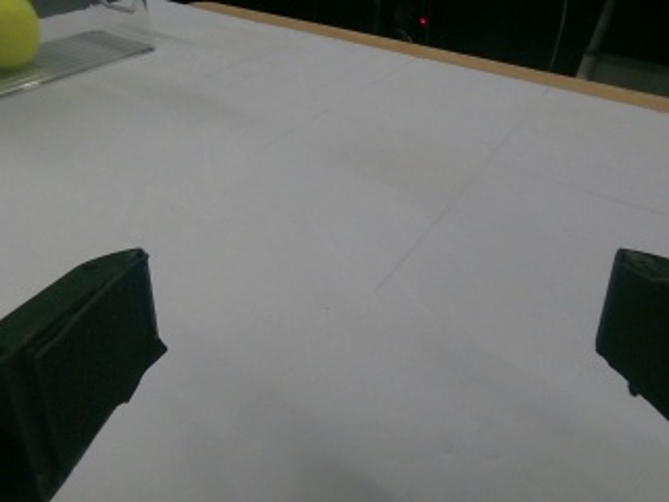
1. Which sits closer to the camera, the ribbed tray located at <67, 57> or point <527, 354>, in this frame?
Point <527, 354>.
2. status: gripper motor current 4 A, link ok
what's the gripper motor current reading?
4 A
3. Quick check: how far is the ribbed tray located at <67, 57> from point <548, 164> (centimeters)?
37.8 cm.
4. Which is nearest the camera out of point <377, 275> and point <293, 197>?
Point <377, 275>.
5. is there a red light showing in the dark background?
Yes, a small one.
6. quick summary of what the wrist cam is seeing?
Two dark gripper fingers over a mostly empty white surface, with part of a clear ribbed tray and a rounded yellow-green object at the top left.
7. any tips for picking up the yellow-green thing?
Come in from above with the jaws open wide and close gently so it doesn't roll or get bruised.
8. Point <293, 197> from point <176, 220>, distance (centimeters)?
6.0 cm.
